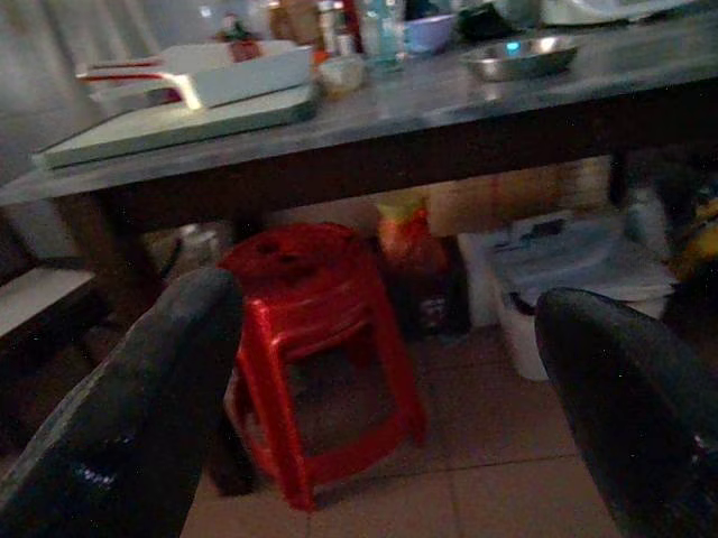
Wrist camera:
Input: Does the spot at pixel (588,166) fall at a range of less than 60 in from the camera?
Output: Yep.
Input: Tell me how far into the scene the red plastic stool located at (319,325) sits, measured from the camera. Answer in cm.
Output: 75.2 cm, roughly.
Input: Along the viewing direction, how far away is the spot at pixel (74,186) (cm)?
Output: Somewhere near 55.6 cm.
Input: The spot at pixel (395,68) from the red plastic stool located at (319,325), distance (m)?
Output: Close to 0.476 m.
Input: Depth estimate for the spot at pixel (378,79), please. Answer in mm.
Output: Maybe 784 mm.
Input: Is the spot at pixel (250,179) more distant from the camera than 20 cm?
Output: Yep.
